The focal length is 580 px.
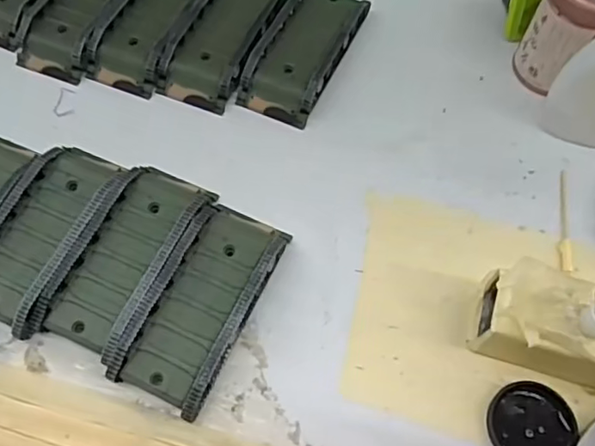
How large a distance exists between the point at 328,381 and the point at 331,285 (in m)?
0.046

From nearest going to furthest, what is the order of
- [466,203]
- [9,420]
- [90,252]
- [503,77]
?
[9,420]
[90,252]
[466,203]
[503,77]

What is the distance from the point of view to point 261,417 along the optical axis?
0.255 meters

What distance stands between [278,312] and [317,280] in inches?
0.99

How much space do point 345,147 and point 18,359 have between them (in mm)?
196

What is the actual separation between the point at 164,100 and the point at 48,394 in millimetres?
168

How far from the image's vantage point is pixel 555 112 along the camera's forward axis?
31.0cm

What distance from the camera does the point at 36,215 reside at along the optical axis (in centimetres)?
28.4

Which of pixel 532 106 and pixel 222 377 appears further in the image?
pixel 532 106

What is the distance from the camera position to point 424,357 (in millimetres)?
267

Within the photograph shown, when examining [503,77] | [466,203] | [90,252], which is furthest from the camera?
[503,77]

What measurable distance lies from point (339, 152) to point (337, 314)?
9.4 centimetres

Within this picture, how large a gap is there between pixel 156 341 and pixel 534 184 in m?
0.209

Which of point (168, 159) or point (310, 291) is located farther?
point (168, 159)

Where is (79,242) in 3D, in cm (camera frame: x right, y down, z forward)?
(-10.3, 0.9, 27.1)

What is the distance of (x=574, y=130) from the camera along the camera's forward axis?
0.310m

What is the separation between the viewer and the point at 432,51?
0.347 meters

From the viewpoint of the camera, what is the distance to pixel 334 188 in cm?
31.2

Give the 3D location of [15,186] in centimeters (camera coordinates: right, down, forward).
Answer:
(-13.9, -1.8, 28.3)

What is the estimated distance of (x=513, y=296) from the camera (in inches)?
9.48

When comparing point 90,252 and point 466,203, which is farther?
point 466,203

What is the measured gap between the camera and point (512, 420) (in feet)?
0.834

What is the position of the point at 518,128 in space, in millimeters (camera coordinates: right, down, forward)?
(124, -53, 327)
